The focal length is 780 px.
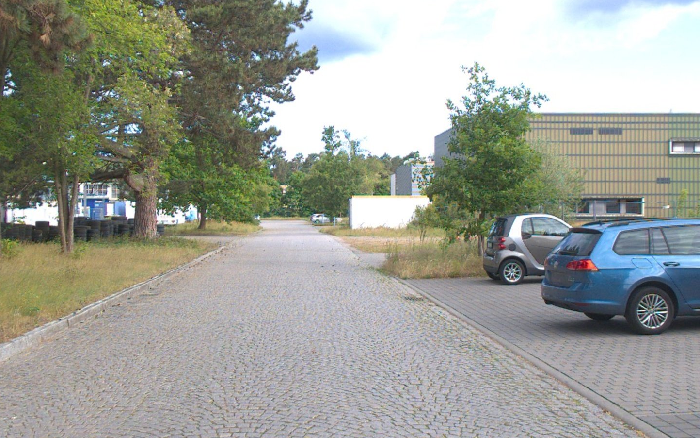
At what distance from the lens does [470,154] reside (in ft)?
74.0

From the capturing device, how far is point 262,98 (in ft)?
117

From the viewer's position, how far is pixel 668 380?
312 inches

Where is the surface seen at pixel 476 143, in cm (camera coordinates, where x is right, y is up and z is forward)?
(347, 197, 2163)

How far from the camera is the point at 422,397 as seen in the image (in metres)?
6.90

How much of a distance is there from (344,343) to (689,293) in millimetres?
4804

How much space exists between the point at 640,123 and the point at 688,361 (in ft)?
234

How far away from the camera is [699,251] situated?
10973 millimetres

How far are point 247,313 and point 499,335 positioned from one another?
3941 millimetres

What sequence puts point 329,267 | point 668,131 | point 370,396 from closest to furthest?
1. point 370,396
2. point 329,267
3. point 668,131

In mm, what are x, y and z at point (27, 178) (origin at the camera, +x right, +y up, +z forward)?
(-11191, 1339, 26643)

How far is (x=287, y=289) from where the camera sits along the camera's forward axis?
16.6 meters

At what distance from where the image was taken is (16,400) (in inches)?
261

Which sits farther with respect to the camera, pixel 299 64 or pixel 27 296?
pixel 299 64

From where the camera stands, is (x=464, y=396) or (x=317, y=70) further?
(x=317, y=70)

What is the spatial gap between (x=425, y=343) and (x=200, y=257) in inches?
752

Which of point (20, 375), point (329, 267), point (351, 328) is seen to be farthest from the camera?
point (329, 267)

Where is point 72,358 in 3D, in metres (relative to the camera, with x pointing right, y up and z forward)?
(-3.12, -1.50, 8.68)

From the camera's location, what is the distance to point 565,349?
9765 mm

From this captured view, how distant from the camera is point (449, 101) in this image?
2244cm

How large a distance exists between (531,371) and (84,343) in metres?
5.52

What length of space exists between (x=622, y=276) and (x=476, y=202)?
10.9 m

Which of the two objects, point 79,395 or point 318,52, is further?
point 318,52
